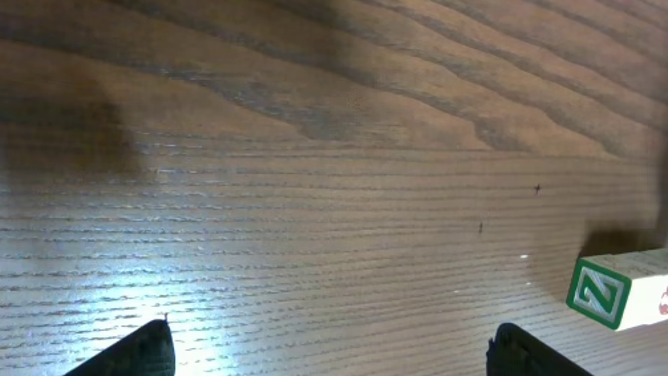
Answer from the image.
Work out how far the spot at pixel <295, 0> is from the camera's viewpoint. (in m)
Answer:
0.135 m.
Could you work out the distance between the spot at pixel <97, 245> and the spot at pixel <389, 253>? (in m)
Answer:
0.106 m.
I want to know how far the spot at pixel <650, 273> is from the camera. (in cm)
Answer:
22.6 cm.
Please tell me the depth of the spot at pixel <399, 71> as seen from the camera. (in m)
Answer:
0.158 m.
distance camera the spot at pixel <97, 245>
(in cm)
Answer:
12.5 cm.
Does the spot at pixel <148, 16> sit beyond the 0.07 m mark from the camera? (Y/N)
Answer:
Y.
